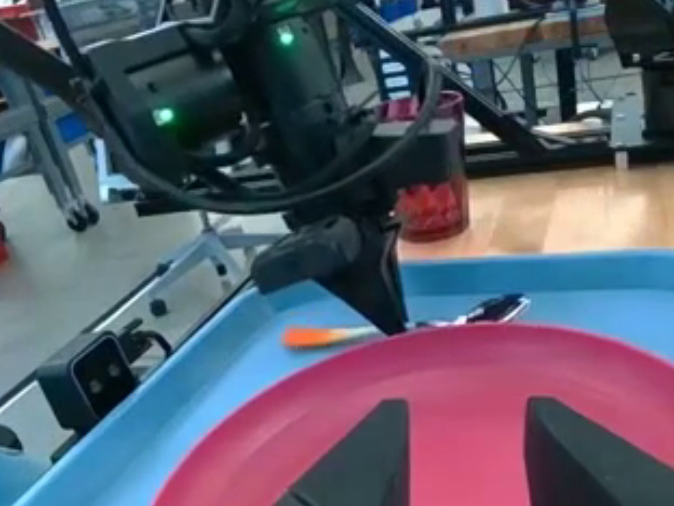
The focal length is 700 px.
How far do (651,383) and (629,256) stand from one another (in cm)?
15.7

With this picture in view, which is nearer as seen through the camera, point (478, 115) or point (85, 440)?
point (85, 440)

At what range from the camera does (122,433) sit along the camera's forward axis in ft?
1.35

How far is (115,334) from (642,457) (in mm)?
425

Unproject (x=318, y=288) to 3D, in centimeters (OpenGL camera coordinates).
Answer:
(-1.3, -2.9, -55.0)

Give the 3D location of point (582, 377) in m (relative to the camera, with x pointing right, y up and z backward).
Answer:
(0.126, -0.064, -0.340)

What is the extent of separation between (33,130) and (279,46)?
13.329 feet

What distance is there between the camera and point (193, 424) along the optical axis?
430mm

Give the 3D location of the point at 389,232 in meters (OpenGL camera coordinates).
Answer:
(0.033, 0.012, -0.417)

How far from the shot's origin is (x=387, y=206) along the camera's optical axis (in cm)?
40.2

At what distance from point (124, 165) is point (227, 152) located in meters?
0.05

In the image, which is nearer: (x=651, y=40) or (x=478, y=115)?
(x=651, y=40)

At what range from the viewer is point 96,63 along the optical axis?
0.35 meters

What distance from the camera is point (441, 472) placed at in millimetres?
315

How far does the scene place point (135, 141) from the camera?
0.36 metres

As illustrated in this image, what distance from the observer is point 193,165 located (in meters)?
0.37

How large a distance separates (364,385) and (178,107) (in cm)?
17.4

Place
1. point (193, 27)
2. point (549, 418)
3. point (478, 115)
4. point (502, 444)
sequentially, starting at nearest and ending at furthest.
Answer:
point (549, 418) < point (502, 444) < point (193, 27) < point (478, 115)

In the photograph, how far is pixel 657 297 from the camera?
427mm

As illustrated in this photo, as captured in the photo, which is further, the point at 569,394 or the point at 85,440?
the point at 85,440

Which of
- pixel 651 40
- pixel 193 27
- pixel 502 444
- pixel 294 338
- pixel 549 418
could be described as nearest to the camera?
pixel 549 418

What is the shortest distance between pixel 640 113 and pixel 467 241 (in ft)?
0.95

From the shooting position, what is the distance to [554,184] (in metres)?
0.68
